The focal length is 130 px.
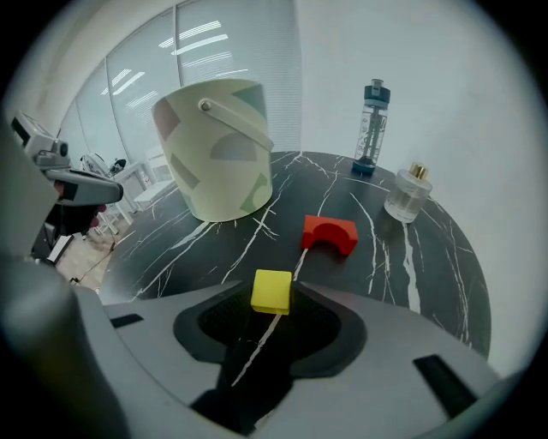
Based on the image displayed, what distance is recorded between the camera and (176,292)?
11.6 cm

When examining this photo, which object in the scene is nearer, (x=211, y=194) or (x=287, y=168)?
(x=211, y=194)

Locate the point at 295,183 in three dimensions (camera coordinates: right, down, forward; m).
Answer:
(0.053, -0.078, 0.286)

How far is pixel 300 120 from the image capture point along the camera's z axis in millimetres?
1034

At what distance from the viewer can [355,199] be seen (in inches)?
9.07

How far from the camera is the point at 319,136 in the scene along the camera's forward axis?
1082 mm

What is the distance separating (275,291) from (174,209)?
26.9 centimetres

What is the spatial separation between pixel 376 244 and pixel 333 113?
3.945ft

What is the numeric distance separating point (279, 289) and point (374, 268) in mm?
117

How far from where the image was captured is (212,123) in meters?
0.115

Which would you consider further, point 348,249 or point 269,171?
point 269,171

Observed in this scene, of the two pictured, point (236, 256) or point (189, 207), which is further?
point (189, 207)

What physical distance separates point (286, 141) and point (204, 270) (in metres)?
1.343

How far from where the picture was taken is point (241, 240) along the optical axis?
17.2 centimetres

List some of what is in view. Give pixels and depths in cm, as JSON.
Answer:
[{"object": "yellow block", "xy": [271, 291], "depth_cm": 10.8}]

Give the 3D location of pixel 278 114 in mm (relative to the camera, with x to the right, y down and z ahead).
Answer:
(57, -956, 1002)

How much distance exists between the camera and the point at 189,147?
124 millimetres

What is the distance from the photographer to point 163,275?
0.131 meters
